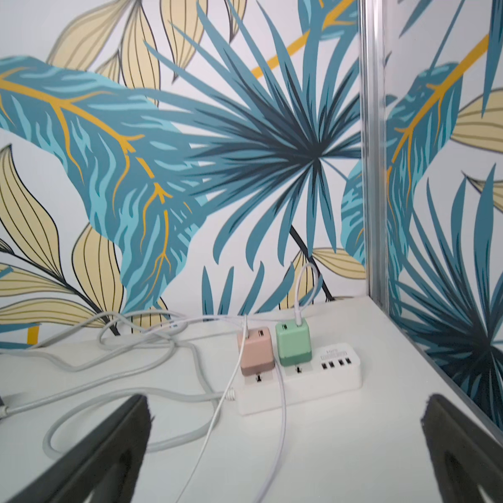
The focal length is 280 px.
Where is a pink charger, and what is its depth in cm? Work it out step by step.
Location: (257, 353)
Edges: (252, 330), (258, 373)
Size in the image = √((258 - 252)² + (373 - 330)²) = 43 px
Actual size ≈ 5.0 cm
Depth = focal length × actual size / size in the image = 280 × 5.0 / 43 = 32.6 cm
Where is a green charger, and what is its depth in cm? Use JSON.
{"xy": [292, 342], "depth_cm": 34.9}
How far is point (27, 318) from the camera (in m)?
0.536
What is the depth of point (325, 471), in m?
0.264
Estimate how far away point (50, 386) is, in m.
0.421
